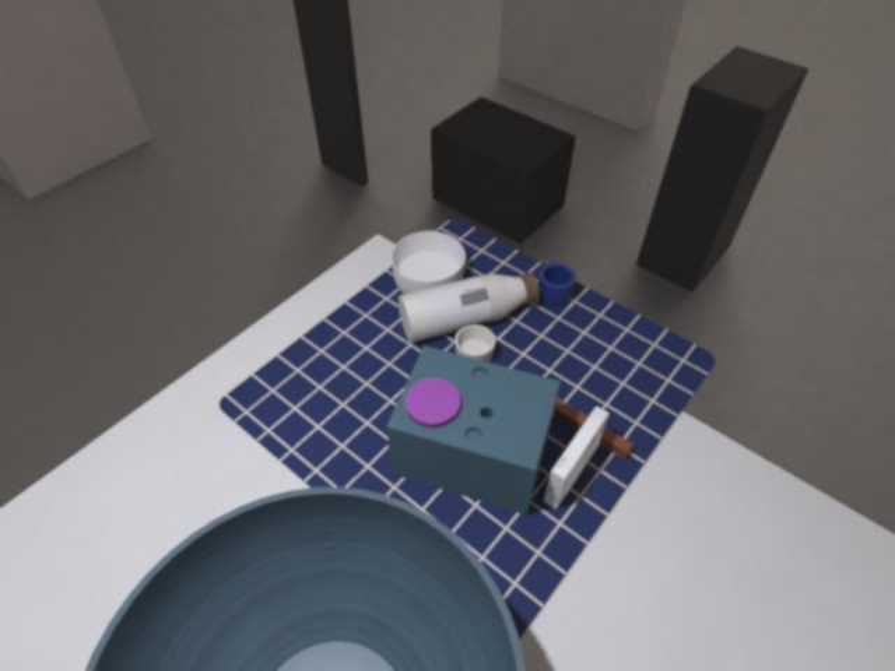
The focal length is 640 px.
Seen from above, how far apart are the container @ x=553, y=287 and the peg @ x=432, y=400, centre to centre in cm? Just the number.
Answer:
23
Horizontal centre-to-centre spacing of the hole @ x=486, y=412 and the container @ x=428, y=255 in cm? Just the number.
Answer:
23
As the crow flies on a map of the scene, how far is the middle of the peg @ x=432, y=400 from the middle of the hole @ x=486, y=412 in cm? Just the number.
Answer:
4
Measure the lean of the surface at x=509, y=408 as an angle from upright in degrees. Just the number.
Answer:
90
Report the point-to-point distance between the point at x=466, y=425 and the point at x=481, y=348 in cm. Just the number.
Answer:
15
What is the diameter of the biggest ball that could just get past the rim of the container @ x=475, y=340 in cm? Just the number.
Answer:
3
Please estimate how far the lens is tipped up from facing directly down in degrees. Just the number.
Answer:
41
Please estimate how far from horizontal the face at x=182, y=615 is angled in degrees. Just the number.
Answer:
65
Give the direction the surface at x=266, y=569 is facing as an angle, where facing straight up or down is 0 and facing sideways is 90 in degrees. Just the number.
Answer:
56
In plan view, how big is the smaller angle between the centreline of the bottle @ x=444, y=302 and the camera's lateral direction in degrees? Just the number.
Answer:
19
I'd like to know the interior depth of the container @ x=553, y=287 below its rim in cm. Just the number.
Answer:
3
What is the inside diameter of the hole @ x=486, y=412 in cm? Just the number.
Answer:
1
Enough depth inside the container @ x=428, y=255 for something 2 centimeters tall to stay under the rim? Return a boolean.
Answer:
true
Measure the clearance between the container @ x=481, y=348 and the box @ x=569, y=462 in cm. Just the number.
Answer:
12
